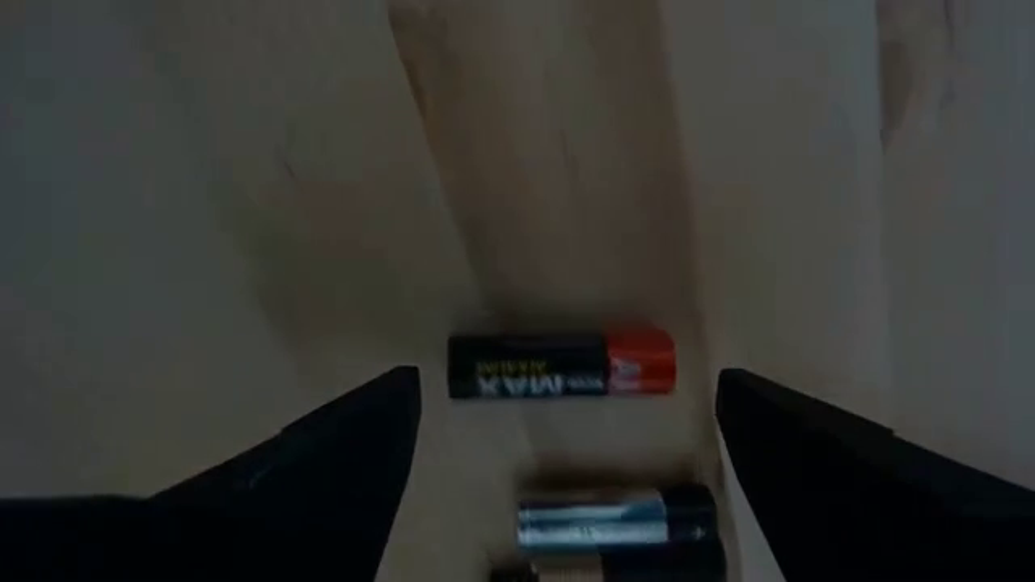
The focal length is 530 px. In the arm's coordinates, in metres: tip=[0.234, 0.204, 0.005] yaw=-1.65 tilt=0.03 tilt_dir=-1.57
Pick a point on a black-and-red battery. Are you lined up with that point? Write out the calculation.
Black-and-red battery: pixel (560, 364)
Going straight down, the gripper lands at: (573, 380)
Offset right in the image ≈ -0.002 m
Offset up in the image ≈ 0.003 m
Image right, in the arm's axes = (cos(yaw), sin(yaw)) = (cos(-1.65), sin(-1.65)) = (-0.079, -0.997)
Image up, in the arm's axes = (-sin(yaw), cos(yaw)) = (0.997, -0.079)
Move = offset right * image right + offset up * image up = -0.002 * (-0.079, -0.997) + 0.003 * (0.997, -0.079) = (0.003, 0.002) m
New position = tip + move = (0.234, 0.204) + (0.003, 0.002) = (0.237, 0.206) m
Length of the move = sqrt(0.003^2 + 0.002^2) = 0.004 m
Lined up (within 0.02 m)? 0.004 < 0.02, so yes
